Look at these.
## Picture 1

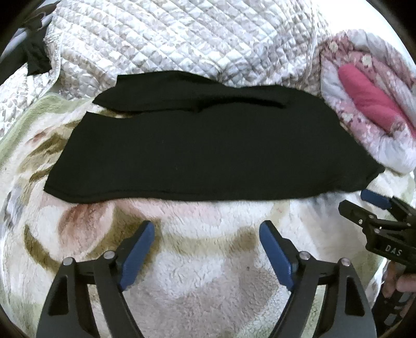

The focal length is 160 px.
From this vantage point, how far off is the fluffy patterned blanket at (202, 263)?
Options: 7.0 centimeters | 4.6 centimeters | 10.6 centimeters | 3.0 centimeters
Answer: 10.6 centimeters
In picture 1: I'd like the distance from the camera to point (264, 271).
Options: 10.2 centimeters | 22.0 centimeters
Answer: 10.2 centimeters
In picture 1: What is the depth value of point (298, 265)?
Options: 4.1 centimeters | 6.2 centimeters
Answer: 6.2 centimeters
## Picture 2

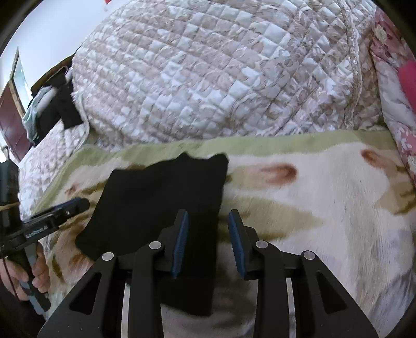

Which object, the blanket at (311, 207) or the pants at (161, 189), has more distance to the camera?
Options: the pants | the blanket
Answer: the pants
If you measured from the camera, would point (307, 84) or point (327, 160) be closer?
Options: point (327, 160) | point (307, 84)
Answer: point (327, 160)
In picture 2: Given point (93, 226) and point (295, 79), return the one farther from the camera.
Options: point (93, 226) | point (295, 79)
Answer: point (295, 79)
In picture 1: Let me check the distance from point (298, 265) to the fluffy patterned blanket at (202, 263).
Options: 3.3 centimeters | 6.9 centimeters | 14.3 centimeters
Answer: 6.9 centimeters
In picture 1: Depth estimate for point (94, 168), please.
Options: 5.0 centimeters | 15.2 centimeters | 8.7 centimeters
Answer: 15.2 centimeters
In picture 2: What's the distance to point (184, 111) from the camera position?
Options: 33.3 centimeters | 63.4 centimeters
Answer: 33.3 centimeters
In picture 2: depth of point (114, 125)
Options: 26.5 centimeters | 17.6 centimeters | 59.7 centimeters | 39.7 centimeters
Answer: 39.7 centimeters
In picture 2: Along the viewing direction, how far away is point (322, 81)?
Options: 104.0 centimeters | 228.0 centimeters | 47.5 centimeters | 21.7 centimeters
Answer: 21.7 centimeters
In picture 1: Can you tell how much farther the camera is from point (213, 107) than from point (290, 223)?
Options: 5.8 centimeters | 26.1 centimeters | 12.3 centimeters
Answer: 12.3 centimeters
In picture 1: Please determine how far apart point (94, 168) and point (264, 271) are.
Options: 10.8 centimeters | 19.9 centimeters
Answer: 19.9 centimeters
